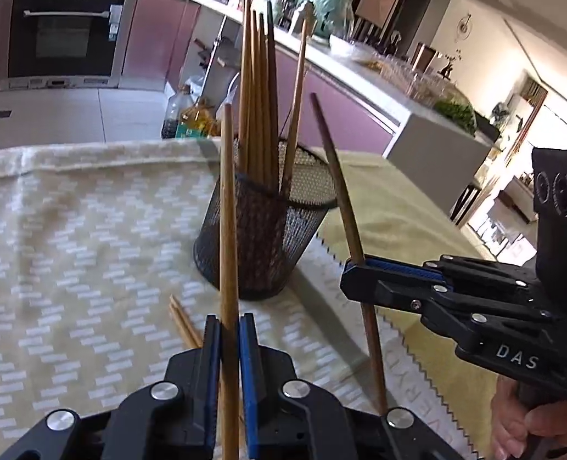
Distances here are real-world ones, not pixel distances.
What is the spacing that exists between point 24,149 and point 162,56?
218.8 cm

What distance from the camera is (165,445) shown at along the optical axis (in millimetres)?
61

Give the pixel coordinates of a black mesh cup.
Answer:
[265, 233]

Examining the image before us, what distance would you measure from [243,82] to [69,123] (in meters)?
1.785

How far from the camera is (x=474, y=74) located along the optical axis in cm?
413.0

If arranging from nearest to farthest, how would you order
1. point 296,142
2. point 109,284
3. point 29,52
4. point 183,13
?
point 109,284 → point 296,142 → point 29,52 → point 183,13

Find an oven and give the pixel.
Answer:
[72,30]

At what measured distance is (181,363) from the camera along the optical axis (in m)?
0.092

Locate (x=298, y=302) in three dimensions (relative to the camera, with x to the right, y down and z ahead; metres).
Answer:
(0.013, 0.058, 0.267)

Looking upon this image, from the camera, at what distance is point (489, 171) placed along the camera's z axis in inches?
171.26

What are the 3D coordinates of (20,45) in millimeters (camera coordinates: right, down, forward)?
(-1571, -1198, 1386)

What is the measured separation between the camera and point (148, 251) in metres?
0.241

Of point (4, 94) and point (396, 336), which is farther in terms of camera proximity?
point (4, 94)

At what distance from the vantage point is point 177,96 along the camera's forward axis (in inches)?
62.17

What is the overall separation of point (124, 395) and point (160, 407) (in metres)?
0.119

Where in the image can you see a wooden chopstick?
(227, 223)

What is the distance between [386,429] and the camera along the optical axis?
0.219 ft

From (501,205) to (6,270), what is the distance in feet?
16.675

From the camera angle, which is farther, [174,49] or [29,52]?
[174,49]

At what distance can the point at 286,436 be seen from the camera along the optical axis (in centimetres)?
6.7
